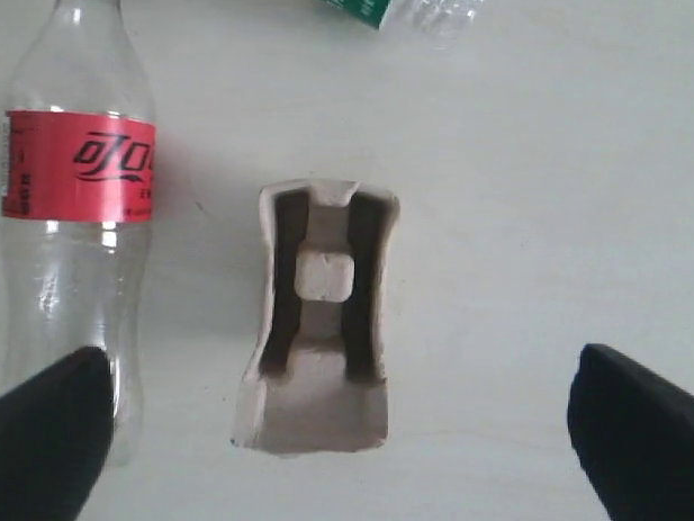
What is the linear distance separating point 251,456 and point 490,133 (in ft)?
0.704

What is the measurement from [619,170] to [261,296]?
19.9 centimetres

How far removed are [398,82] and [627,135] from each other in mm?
122

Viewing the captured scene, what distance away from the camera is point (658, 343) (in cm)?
30.2

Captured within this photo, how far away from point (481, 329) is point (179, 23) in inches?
8.81

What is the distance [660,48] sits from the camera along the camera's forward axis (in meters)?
0.284

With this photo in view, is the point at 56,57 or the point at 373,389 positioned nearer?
the point at 373,389

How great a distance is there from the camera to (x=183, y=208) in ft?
0.952

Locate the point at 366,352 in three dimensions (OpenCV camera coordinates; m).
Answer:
(0.009, 0.043, 0.262)

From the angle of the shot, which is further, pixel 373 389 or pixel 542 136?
pixel 542 136

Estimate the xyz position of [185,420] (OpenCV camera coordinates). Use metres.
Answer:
(-0.087, 0.086, 0.303)

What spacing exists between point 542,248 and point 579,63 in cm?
9.7

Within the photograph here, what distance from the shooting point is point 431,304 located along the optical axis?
0.298 m

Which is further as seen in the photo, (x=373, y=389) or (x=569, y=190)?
(x=569, y=190)

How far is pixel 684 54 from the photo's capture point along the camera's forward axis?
0.285 m

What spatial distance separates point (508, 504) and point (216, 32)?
29.6cm

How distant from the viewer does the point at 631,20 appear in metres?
0.283

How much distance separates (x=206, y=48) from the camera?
0.281 meters

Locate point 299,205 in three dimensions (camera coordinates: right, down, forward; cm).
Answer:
(-2.1, -2.5, 24.7)

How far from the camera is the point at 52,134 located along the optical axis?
0.742 feet

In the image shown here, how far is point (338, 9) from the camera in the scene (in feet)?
0.919
